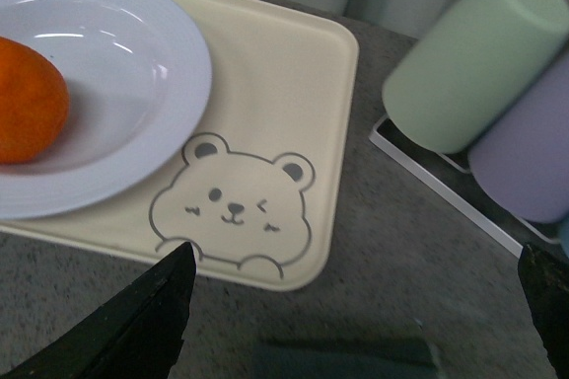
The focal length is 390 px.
The orange closer than 38 centimetres to the fingertips? Answer yes or no.

Yes.

The plate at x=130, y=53 — left of the gripper or not? Answer yes or no.

Yes.

how far in front of the tool tip is the plate, along the approach
(in centimetres)

26.9 centimetres.

